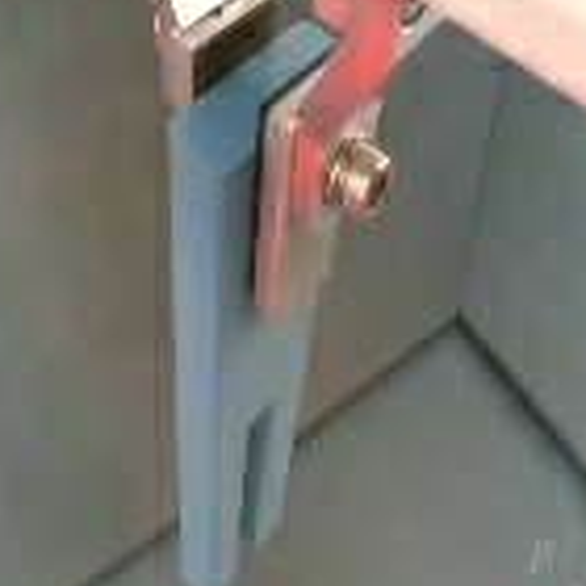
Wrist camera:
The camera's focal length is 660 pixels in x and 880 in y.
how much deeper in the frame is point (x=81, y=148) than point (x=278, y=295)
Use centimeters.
Point (x=81, y=148) is 14.6 cm farther back.
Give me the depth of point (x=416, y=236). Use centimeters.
38.8 cm from the camera.
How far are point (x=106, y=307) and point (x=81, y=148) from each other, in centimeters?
About 5.5 cm.
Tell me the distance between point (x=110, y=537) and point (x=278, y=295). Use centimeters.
The distance is about 20.1 cm.
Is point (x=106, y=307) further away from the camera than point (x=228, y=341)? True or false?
true
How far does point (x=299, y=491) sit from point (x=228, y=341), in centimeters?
The distance is about 19.8 cm.
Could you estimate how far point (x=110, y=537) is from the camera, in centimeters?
Approximately 30.4 cm.
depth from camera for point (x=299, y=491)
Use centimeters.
About 34.2 cm from the camera.
